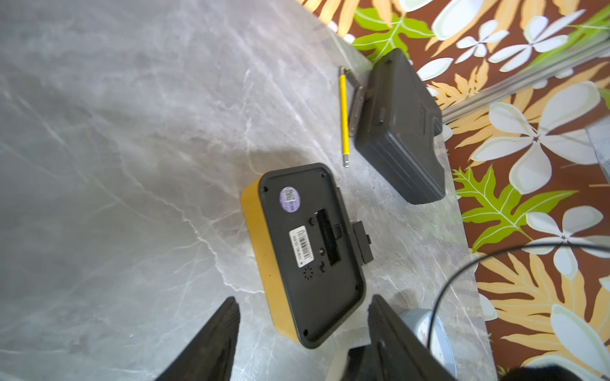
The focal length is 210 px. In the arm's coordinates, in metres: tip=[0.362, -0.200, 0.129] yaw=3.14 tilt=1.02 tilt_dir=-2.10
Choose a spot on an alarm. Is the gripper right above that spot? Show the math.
Alarm: at (290, 290)
Where the gripper would land: (216, 292)
Offset right in the picture ≈ 0.050 m
Offset up in the picture ≈ 0.001 m
Picture right, in the arm's axes = (cos(yaw), sin(yaw)) = (cos(3.14), sin(3.14)) = (-1.000, 0.002)
Picture up, in the arm's axes = (-sin(yaw), cos(yaw)) = (-0.002, -1.000)
Move = offset right × picture right + offset up × picture up = 0.050 × (-1.000, 0.002) + 0.001 × (-0.002, -1.000) = (-0.050, -0.001) m
Goal = tip + move = (0.362, -0.200) + (-0.050, -0.001) = (0.312, -0.201) m
Distance to move = √((-0.050)² + (-0.001)²) = 0.050 m
Lined up (within 0.02 m)? 0.050 ≥ 0.02, so no
